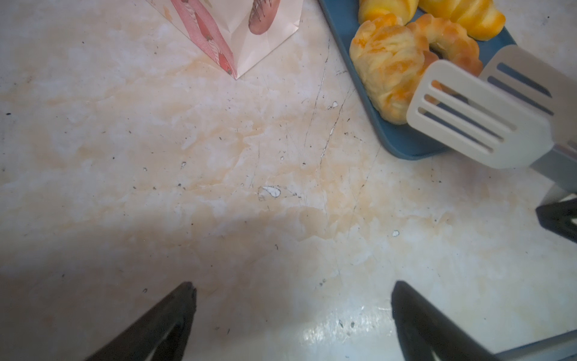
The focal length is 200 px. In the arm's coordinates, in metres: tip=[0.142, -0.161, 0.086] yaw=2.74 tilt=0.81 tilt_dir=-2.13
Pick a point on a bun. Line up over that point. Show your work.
Bun: at (387, 62)
Going straight down, the gripper lands at: (275, 276)
Offset right in the image ≈ 0.104 m
Offset up in the image ≈ 0.184 m
Image right, in the arm's axes = (cos(yaw), sin(yaw)) = (cos(2.74), sin(2.74)) = (-0.920, 0.391)
Image up, in the arm's axes = (-sin(yaw), cos(yaw)) = (-0.391, -0.920)
Move = offset right · image right + offset up · image up = 0.104 · (-0.920, 0.391) + 0.184 · (-0.391, -0.920) = (-0.168, -0.129) m
New position = tip + move = (0.142, -0.161) + (-0.168, -0.129) = (-0.026, -0.290) m
Distance to move = √((-0.168)² + (-0.129)²) = 0.212 m
Lined up before moving (within 0.02 m)? 0.212 ≥ 0.02, so no
